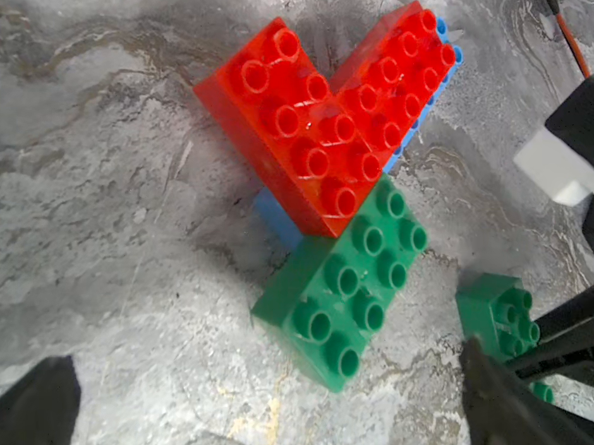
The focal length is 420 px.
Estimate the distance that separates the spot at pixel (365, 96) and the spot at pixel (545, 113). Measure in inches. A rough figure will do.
Looks like 8 in.

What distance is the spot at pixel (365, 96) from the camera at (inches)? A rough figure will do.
It's 6 in away.

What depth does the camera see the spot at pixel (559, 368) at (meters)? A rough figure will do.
0.23 m.

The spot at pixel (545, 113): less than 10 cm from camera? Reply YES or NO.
NO

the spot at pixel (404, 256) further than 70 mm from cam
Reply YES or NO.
YES

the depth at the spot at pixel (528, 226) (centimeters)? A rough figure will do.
Close to 28 cm.

